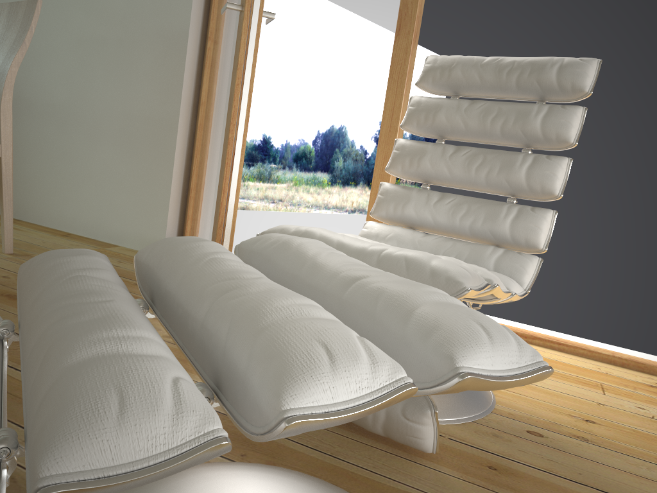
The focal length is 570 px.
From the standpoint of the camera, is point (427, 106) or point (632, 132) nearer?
point (427, 106)

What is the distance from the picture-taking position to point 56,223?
298 centimetres

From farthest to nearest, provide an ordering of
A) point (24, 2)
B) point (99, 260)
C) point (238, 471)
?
1. point (24, 2)
2. point (238, 471)
3. point (99, 260)

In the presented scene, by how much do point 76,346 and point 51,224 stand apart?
2851 mm

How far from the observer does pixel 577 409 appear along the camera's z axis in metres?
1.54

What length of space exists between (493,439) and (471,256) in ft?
1.61

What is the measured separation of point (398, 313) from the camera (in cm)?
59

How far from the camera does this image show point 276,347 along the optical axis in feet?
1.54

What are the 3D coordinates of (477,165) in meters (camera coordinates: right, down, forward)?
(0.44, -0.19, 1.69)

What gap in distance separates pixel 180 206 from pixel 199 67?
661mm

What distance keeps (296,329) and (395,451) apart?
2.55ft

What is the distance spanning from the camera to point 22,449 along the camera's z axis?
18.2 inches

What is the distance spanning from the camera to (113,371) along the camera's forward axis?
411 millimetres

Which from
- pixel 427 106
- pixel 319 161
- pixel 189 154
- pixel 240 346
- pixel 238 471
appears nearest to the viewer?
pixel 240 346

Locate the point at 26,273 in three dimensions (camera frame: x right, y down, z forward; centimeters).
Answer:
(-38, 6, 72)

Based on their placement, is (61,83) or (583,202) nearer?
(583,202)

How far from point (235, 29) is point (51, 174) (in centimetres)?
155

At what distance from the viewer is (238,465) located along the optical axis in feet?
3.08

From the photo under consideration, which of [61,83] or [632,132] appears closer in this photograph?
[632,132]

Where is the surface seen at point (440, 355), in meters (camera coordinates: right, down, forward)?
(0.10, 0.11, 0.51)

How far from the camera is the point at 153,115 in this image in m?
2.68

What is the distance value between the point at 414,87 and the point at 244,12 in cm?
79

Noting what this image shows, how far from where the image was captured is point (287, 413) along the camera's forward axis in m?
0.41
